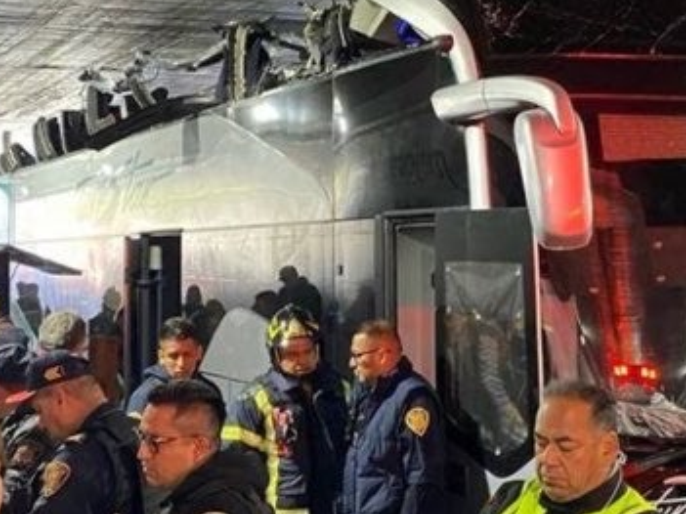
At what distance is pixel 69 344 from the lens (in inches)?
225

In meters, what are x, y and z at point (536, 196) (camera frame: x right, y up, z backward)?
(0.68, 0.21, -4.52)

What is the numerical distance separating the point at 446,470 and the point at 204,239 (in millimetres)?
3207

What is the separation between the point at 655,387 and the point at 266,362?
2815 mm

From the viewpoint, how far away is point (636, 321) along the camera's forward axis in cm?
506

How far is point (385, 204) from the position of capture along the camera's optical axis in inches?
244

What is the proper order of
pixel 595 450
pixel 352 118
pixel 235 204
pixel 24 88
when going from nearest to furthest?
1. pixel 595 450
2. pixel 352 118
3. pixel 235 204
4. pixel 24 88

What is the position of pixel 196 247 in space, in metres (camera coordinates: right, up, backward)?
(-0.96, 0.06, -8.40)

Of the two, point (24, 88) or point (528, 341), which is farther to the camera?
point (24, 88)

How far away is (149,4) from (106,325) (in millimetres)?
2465

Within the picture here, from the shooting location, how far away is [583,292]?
5.07 m

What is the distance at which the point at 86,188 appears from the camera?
1109cm

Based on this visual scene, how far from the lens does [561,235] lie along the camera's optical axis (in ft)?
14.8

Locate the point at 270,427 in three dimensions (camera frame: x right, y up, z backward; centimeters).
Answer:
(-34, -79, -604)

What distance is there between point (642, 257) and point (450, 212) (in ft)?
2.85

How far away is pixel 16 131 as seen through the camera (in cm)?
1868

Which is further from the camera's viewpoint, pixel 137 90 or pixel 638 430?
pixel 137 90

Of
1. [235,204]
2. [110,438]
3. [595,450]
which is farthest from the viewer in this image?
[235,204]

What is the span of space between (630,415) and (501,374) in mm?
610

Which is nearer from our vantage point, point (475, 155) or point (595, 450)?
point (595, 450)

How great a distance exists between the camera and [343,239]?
6.60 meters

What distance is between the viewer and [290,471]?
595cm

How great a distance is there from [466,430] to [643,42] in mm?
1825
